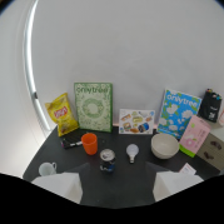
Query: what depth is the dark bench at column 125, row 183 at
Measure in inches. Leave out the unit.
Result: 15.1
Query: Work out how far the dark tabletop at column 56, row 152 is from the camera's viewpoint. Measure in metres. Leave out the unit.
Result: 0.513
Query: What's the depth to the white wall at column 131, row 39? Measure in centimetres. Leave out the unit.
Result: 41.2
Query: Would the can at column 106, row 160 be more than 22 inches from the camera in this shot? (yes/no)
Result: no
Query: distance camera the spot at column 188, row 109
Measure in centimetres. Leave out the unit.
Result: 46.8
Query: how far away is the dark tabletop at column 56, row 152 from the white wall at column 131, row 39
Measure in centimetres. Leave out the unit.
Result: 68.0
